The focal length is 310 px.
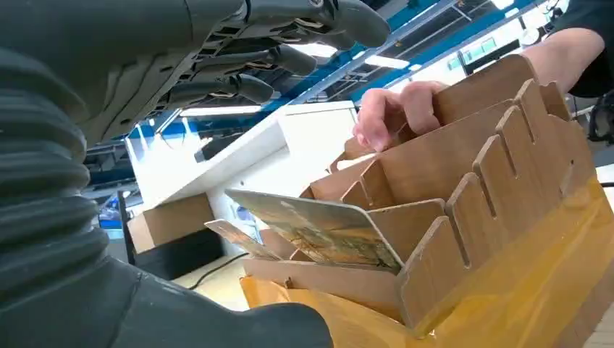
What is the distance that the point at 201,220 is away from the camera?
1.018 meters

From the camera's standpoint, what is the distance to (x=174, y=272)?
932mm

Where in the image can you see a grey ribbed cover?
(39, 188)

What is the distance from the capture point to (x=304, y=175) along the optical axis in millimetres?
479
